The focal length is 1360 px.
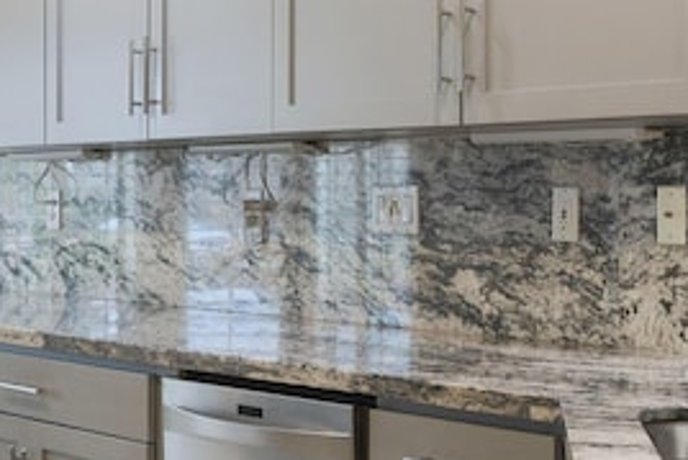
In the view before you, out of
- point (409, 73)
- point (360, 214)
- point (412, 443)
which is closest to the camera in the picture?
point (412, 443)

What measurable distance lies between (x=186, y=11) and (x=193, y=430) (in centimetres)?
106

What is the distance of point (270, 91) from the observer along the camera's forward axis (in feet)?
9.95

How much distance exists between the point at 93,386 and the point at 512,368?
3.34 ft

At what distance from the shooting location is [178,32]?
10.8ft

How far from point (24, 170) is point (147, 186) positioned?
66cm

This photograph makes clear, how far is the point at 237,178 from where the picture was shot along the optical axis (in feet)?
12.0

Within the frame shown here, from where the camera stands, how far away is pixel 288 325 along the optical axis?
3.33 meters

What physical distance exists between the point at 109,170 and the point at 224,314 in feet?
2.37

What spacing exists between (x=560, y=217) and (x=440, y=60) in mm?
437

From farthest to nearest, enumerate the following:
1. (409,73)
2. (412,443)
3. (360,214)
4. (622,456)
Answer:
(360,214), (409,73), (412,443), (622,456)

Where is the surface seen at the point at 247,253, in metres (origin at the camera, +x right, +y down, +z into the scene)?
(-0.25, 0.06, 3.61)

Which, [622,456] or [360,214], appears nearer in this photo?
[622,456]

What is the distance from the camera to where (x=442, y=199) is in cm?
307

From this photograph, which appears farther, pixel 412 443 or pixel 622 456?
pixel 412 443

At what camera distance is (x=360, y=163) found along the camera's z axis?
3.29 meters

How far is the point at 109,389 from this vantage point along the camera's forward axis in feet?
9.68

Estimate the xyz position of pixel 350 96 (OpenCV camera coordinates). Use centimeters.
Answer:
(1, -28, 283)

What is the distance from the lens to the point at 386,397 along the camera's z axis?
2.33m

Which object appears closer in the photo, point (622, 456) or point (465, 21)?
point (622, 456)

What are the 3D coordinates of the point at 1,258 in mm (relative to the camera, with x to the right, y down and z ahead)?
(-1089, 88, 4565)

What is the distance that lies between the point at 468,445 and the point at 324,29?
1.09m

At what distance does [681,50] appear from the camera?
2.20 metres
